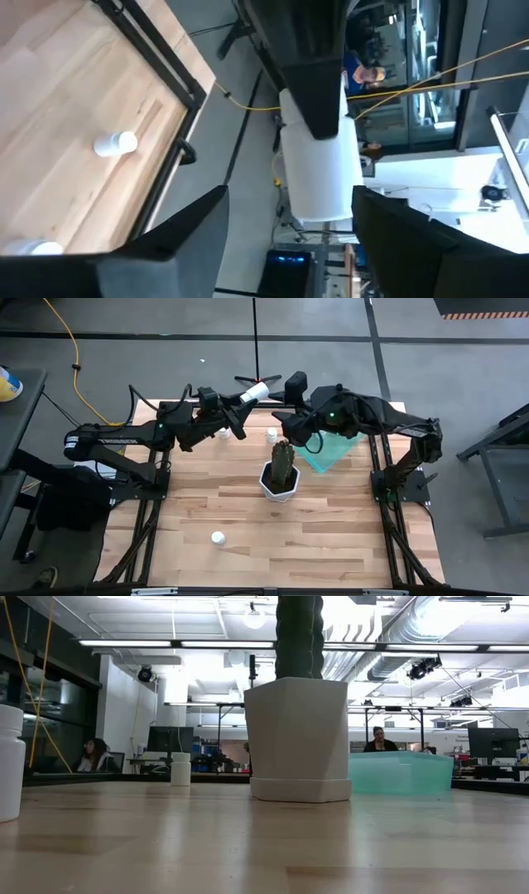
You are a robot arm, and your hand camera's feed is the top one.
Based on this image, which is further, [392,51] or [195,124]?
[392,51]

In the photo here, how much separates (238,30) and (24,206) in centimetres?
269.3

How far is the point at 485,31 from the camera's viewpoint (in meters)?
3.131

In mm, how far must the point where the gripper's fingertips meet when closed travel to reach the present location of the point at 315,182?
31

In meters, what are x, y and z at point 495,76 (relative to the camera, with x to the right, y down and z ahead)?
(2.921, -0.942, 3.426)

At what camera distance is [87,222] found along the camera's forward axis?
0.459 metres

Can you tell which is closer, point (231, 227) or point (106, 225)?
point (106, 225)

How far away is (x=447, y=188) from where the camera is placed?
15.812 feet

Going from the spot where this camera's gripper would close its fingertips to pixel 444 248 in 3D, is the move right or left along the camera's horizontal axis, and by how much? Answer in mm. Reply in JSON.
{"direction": "right", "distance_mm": 28}

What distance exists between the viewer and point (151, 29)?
61.9 centimetres

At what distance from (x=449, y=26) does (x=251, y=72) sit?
8.228 feet

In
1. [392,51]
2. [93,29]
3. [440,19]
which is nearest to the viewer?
[93,29]

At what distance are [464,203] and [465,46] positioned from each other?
2930mm

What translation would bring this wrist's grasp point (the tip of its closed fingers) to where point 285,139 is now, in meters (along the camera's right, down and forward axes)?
(-0.002, -0.024, 0.038)

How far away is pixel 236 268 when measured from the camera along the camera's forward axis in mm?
2374

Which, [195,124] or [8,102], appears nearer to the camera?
[8,102]

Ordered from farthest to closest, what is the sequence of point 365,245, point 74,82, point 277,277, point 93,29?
point 277,277, point 93,29, point 74,82, point 365,245

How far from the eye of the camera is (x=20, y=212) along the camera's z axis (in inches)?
14.91

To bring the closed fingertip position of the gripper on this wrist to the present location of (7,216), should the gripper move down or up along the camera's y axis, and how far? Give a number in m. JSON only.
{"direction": "down", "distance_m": 0.074}

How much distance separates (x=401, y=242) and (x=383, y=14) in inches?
165.88

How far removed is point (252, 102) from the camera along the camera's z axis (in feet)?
9.821

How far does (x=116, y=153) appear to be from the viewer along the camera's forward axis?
485mm

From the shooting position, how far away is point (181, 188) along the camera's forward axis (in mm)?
1882

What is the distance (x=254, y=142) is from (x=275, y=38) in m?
2.826

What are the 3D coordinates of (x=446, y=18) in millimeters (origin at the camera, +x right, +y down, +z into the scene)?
(2162, -1603, 3249)

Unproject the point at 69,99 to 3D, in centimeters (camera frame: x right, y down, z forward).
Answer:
(-34.3, -8.5, 45.5)

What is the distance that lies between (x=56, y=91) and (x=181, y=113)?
0.978ft
